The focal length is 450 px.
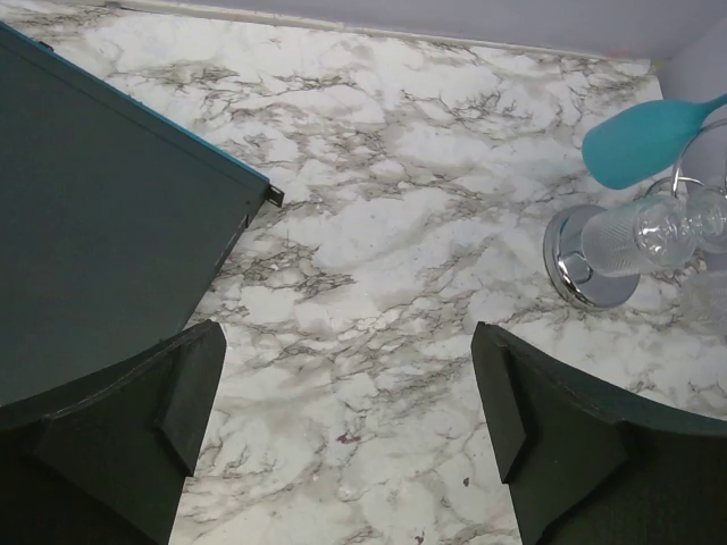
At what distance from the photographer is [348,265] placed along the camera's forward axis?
509mm

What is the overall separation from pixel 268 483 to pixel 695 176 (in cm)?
77.6

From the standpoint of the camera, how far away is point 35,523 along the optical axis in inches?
2.67

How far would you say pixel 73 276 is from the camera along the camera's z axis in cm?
38.8

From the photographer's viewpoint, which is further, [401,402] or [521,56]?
[521,56]

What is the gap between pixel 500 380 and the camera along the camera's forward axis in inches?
4.84

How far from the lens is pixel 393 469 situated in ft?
1.567

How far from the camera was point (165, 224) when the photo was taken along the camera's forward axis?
419 millimetres

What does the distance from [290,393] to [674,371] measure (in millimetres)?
528

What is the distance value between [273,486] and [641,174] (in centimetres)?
51.1

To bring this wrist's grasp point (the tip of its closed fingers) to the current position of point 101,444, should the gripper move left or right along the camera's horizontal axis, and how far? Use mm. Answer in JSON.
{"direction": "left", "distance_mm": 42}

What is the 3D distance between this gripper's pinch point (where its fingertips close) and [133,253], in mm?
333

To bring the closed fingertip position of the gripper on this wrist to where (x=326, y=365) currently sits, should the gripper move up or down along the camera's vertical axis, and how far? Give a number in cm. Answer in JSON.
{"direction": "down", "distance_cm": 7.5}

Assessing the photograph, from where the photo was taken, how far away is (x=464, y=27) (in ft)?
2.000

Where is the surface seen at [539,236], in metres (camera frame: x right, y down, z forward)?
(0.229, -0.055, 0.592)

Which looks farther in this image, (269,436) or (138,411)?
(269,436)

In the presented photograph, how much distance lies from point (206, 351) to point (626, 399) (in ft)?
0.360

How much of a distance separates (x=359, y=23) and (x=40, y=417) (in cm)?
62.2

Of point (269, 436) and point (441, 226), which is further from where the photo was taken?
point (441, 226)

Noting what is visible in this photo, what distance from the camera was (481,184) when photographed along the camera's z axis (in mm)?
582

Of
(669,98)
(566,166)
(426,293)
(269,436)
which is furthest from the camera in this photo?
(669,98)

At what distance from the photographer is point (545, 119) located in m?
0.637

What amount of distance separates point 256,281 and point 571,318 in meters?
0.404

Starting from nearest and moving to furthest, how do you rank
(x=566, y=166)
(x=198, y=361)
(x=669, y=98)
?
(x=198, y=361), (x=566, y=166), (x=669, y=98)

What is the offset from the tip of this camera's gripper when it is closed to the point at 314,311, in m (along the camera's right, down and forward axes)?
(-0.051, 0.018, 0.338)

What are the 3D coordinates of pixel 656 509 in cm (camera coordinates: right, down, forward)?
(4.0, 3.2, 6.1)

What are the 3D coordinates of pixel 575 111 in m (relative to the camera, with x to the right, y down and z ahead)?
(0.309, -0.247, 0.657)
